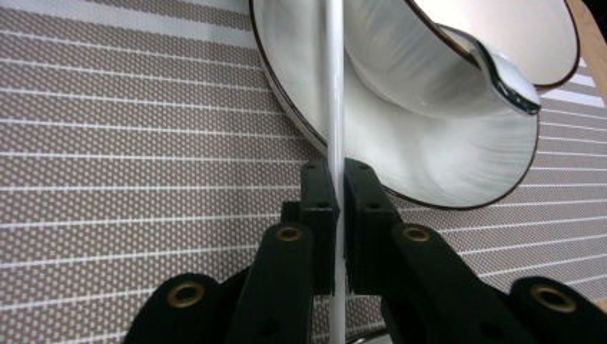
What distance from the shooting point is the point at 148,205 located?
12.0 centimetres

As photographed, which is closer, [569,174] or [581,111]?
[569,174]

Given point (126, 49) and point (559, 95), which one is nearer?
point (126, 49)

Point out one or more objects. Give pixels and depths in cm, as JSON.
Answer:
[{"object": "thin white chopstick", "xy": [334, 86], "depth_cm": 9.3}]

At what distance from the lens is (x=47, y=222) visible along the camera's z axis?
0.107 m

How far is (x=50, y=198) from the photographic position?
109mm

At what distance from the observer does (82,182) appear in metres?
0.114

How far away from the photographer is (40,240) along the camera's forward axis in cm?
10.4

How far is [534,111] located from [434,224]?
0.320 feet

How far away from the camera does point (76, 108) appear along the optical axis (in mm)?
122

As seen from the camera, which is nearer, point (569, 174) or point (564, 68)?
point (564, 68)

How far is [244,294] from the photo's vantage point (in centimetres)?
5.3

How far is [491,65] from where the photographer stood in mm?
86

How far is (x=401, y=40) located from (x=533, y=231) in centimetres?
16.5

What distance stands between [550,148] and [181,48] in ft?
0.872

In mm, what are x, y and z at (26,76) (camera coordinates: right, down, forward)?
(-107, -37, 119)

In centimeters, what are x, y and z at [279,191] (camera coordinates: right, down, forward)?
(-1.1, 0.9, 14.2)

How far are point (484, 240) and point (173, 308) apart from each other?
0.180 meters
